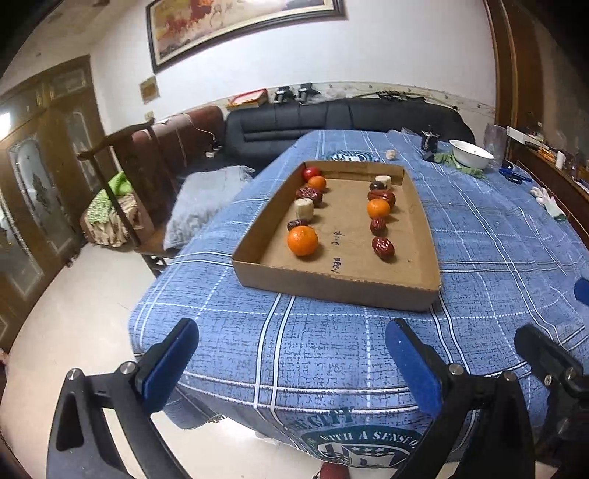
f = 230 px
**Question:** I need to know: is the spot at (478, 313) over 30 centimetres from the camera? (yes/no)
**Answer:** No

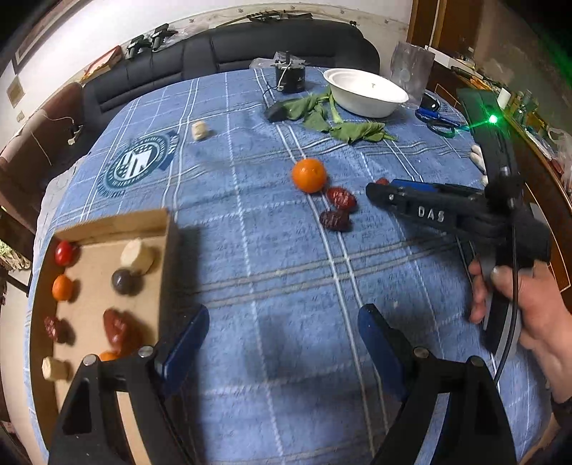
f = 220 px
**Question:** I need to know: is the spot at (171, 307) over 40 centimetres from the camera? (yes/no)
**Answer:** No

